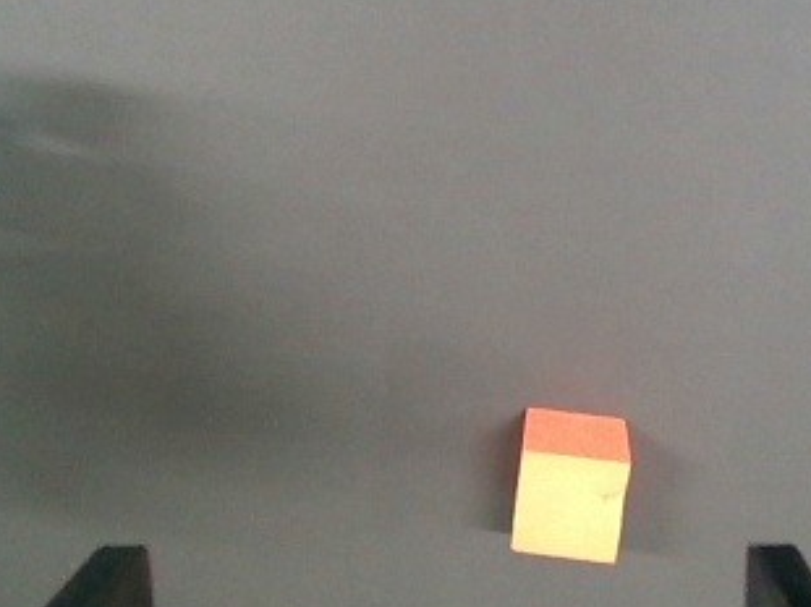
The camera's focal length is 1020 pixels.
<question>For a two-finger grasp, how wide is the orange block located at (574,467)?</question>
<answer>I'd say 5.8 centimetres.</answer>
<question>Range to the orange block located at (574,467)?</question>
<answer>About 55.5 centimetres.</answer>
